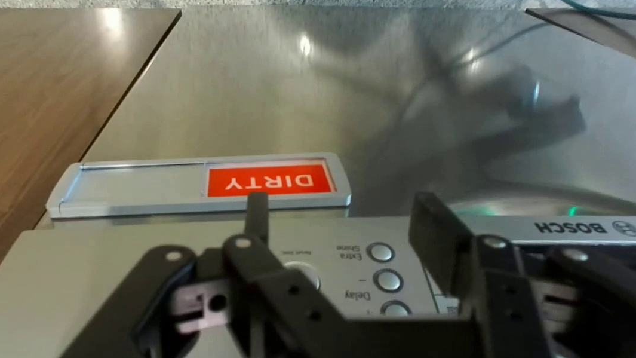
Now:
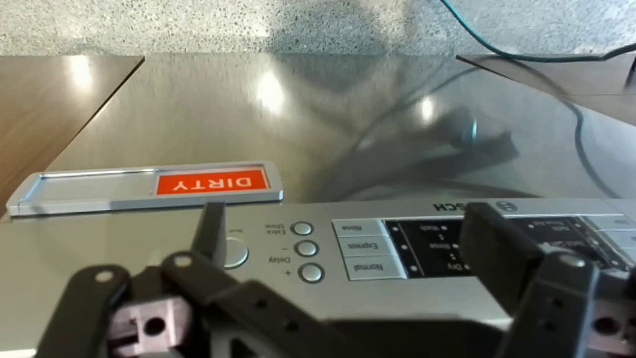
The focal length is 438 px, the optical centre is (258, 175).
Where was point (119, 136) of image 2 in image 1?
[161, 112]
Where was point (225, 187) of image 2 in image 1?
[284, 187]
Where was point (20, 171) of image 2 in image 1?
[59, 151]
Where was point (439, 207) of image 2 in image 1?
[542, 228]
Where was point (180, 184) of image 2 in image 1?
[233, 182]
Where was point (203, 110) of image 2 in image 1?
[249, 79]
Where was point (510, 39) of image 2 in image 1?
out of view
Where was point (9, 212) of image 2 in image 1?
[49, 214]
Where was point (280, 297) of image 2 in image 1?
on the gripper
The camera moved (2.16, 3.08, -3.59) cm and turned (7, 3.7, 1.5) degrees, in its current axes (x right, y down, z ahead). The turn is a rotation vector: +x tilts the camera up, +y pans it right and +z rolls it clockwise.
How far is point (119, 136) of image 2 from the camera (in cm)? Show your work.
Same point in image 1: (161, 112)
Lens distortion: small
Corrected for the turn = (161, 112) rotated by (-7, -3.7, -1.5) degrees = (131, 168)
Parallax in y = 168 - 136 = 32 px
Pixels from centre = 168 - 175 = -7 px
Depth = (focal length × move down - pixels from centre × move ahead) / parallax = (438 × 3.08 - (-7) × (-3.59)) / 32 = (1349.04 - 25.13) / 32 = 1323.91 / 32 = 41.4 cm
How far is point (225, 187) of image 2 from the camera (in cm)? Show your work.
Same point in image 1: (284, 187)
Lens distortion: small
Corrected for the turn = (284, 187) rotated by (-7, -3.7, -1.5) degrees = (257, 241)
Parallax in y = 241 - 187 = 54 px
Pixels from centre = 241 - 175 = 66 px
Depth = (focal length × move down - pixels from centre × move ahead) / parallax = (438 × 3.08 - 66 × (-3.59)) / 54 = (1349.04 - (-236.94)) / 54 = 1585.98 / 54 = 29.4 cm
